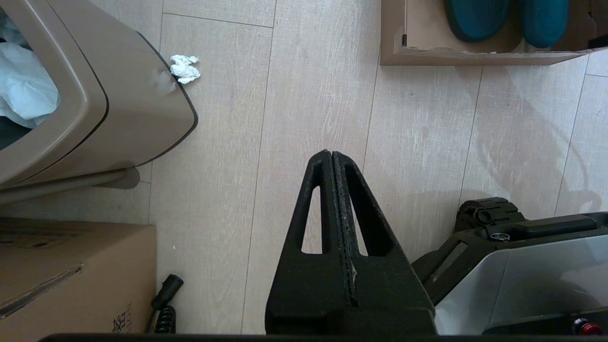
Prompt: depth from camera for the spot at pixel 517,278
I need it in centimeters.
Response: It's roughly 37.3 cm from the lens.

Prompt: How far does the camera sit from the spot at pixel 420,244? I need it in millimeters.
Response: 642 mm from the camera.

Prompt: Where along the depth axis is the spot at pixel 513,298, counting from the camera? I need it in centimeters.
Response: 37.7 cm, roughly.

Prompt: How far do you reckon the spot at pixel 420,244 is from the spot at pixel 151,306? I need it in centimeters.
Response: They're about 56.3 cm apart.

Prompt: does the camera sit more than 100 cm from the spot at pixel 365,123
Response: No

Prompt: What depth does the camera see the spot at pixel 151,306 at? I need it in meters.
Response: Looks like 0.618 m.

